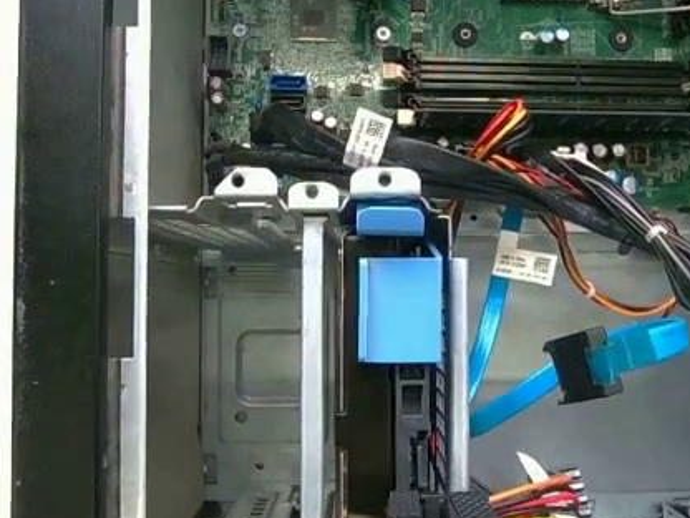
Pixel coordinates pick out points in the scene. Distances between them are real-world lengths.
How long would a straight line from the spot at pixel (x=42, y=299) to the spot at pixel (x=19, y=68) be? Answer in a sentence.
The distance from the spot at pixel (x=42, y=299) to the spot at pixel (x=19, y=68) is 5.1 centimeters.
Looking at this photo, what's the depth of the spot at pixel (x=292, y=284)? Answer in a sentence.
The z-distance from the camera to the spot at pixel (x=292, y=284) is 31.8 centimeters.
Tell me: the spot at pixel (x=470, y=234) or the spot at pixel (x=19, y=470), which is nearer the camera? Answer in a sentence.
Depth-wise, of the spot at pixel (x=470, y=234) and the spot at pixel (x=19, y=470), the nearer is the spot at pixel (x=19, y=470).
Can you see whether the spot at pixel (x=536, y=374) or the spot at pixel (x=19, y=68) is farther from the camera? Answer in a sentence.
Between the spot at pixel (x=536, y=374) and the spot at pixel (x=19, y=68), the more distant from the lens is the spot at pixel (x=536, y=374).
